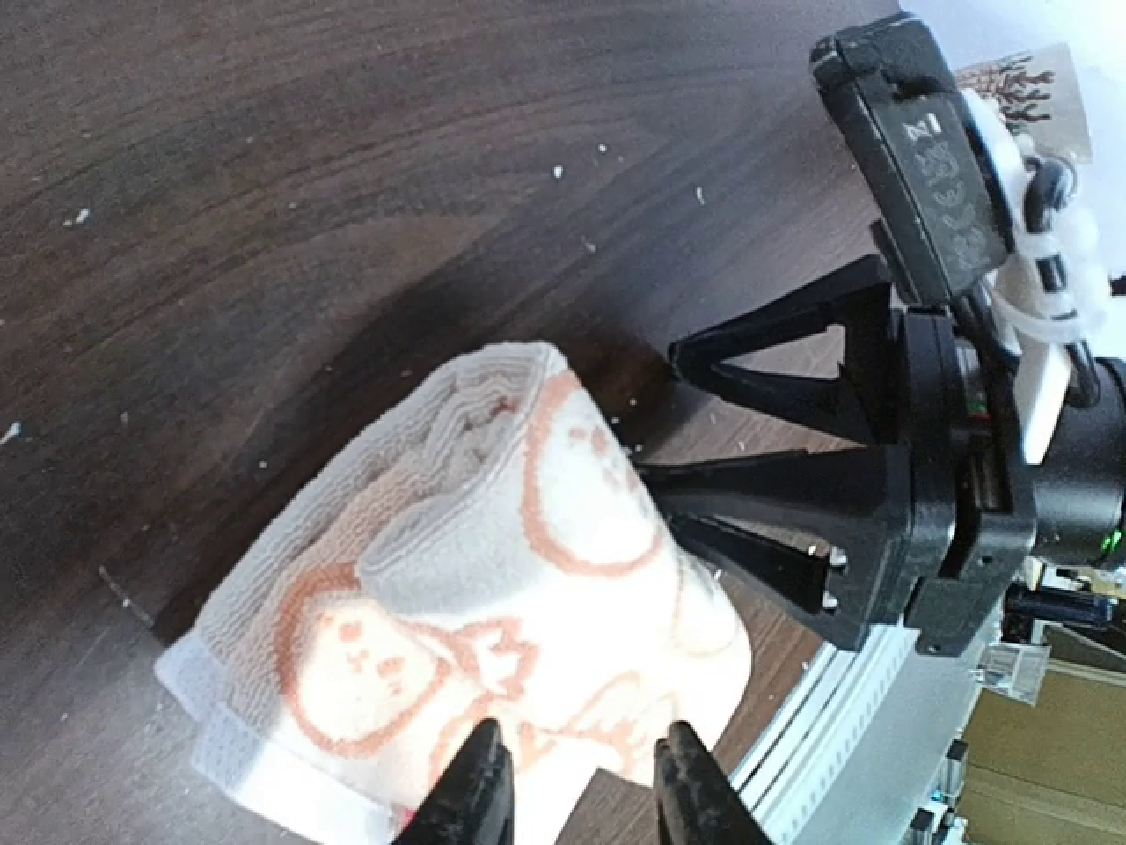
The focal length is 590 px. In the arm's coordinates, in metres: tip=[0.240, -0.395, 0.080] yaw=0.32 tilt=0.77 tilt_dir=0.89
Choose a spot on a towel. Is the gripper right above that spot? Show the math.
Towel: at (479, 564)
Spot straight below the gripper: (466, 667)
Error right in the picture ≈ 0.000 m
Error up in the picture ≈ 0.028 m
Picture right, in the arm's axes = (cos(yaw), sin(yaw)) = (cos(0.32), sin(0.32)) = (0.949, 0.315)
Picture up, in the arm's axes = (-sin(yaw), cos(yaw)) = (-0.315, 0.949)
Move = error right · picture right + error up · picture up = 0.000 · (0.949, 0.315) + 0.028 · (-0.315, 0.949) = (-0.009, 0.027) m
Goal = tip + move = (0.240, -0.395) + (-0.009, 0.027) = (0.231, -0.368) m
Distance to move = √((-0.009)² + 0.027²) = 0.028 m
Lined up (within 0.02 m)? 0.028 ≥ 0.02, so no
